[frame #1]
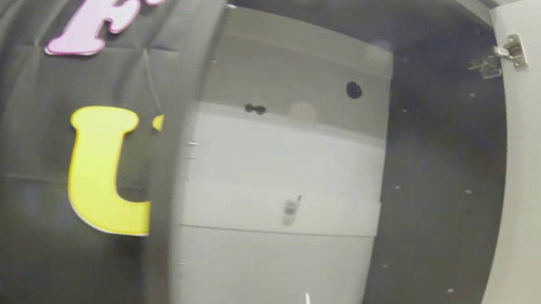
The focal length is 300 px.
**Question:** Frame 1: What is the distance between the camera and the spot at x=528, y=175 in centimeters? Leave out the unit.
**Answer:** 23.5

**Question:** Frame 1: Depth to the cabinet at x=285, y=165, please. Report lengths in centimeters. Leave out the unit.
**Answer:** 50.0

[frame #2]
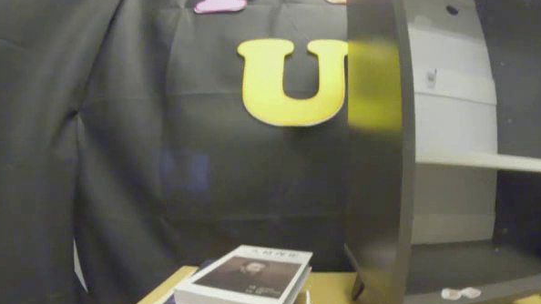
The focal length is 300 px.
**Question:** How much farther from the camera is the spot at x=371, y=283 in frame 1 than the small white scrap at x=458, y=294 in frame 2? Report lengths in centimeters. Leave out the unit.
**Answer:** 21.5

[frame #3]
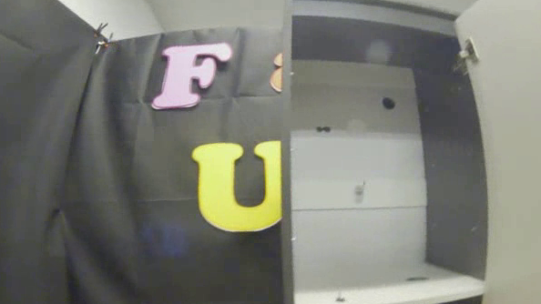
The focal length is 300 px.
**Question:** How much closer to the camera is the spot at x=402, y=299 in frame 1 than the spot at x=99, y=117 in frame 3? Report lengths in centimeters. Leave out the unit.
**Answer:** 60.1

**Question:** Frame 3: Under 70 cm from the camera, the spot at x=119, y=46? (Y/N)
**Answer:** N

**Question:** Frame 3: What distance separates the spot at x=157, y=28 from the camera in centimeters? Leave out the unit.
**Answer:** 238.5

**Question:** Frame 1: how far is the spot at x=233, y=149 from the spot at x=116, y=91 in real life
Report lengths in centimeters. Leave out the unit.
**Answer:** 41.7

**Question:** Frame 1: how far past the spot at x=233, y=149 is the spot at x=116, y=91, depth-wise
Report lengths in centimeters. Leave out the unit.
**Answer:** 17.8

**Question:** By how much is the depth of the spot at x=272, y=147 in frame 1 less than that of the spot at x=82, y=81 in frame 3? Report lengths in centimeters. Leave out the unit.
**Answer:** 52.6

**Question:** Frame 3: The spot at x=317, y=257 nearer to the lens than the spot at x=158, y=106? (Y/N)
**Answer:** Y

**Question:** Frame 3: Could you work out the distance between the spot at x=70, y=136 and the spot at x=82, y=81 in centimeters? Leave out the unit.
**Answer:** 28.2

